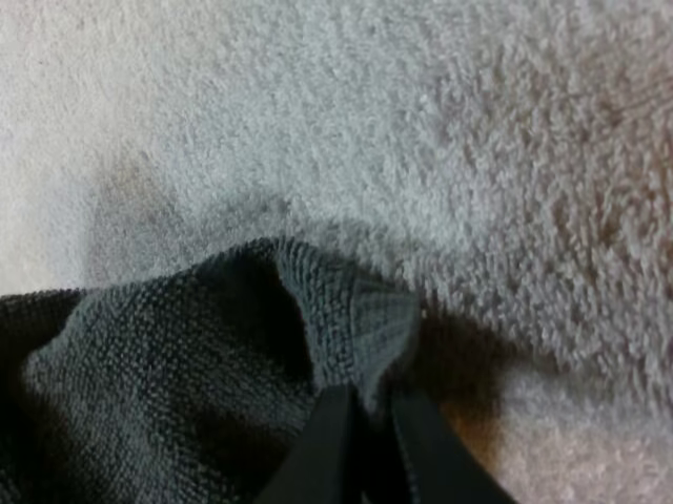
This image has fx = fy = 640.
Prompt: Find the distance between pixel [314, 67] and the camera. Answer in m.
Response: I'd say 0.161 m.

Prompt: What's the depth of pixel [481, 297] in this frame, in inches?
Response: Roughly 5.6 in from the viewpoint.

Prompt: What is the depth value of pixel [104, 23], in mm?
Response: Close to 231 mm.

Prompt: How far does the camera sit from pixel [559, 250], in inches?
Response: The depth is 5.0 in.

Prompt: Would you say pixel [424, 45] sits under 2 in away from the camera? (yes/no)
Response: no

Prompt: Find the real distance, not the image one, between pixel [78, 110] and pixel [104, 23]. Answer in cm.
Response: Close to 4.9 cm.

